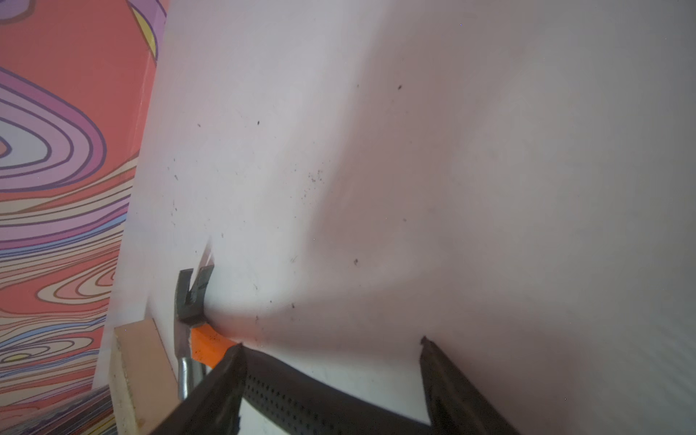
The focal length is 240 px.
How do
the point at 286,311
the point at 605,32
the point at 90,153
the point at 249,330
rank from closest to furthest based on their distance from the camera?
the point at 605,32, the point at 286,311, the point at 249,330, the point at 90,153

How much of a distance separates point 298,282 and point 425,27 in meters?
0.13

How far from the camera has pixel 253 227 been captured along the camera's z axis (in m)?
0.17

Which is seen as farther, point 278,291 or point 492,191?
point 278,291

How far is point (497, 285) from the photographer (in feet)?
0.27

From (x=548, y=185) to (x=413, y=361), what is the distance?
0.08 m

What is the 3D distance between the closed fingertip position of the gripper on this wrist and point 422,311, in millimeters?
38

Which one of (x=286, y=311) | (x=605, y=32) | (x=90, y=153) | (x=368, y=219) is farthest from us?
(x=90, y=153)

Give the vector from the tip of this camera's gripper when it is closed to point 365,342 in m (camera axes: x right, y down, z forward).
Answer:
(0.013, 0.005, 0.021)

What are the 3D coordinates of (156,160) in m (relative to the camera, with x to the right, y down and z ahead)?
(-0.245, -0.073, 0.332)

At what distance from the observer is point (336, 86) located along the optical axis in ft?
0.42

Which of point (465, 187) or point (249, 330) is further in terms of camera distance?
point (249, 330)

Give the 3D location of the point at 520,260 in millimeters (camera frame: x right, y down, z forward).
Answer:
(60, 13, 79)

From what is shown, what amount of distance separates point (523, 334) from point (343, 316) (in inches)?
2.92

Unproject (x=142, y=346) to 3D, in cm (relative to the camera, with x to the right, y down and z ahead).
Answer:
(-23.1, 14.3, 29.0)

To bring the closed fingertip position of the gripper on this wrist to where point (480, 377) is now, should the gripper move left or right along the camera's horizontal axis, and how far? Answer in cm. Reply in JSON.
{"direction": "right", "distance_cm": 5.1}

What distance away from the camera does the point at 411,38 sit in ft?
0.34

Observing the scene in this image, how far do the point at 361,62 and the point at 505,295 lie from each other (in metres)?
0.11

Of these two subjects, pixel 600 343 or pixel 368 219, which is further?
pixel 368 219

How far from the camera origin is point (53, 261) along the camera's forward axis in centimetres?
44.7

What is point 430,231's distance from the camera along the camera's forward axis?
0.318ft

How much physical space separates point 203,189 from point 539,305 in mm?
250

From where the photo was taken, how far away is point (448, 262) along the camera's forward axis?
0.09 metres

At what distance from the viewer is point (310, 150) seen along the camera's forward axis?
0.458ft

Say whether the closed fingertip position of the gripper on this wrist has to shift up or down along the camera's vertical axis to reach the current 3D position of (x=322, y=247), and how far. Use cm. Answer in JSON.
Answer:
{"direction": "up", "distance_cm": 3.5}

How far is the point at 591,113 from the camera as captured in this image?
2.68 inches

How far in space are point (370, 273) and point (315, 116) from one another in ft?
0.28
